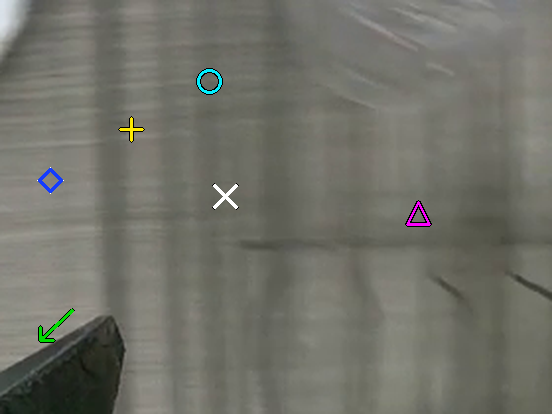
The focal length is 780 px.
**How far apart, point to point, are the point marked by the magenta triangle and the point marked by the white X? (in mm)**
80

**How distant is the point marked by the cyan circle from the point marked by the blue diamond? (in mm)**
77

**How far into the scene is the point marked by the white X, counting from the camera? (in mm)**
325

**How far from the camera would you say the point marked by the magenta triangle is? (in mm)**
317

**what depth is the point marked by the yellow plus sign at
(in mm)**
328

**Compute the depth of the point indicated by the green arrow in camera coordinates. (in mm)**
333

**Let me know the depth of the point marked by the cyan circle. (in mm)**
325

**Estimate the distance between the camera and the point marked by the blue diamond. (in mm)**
331

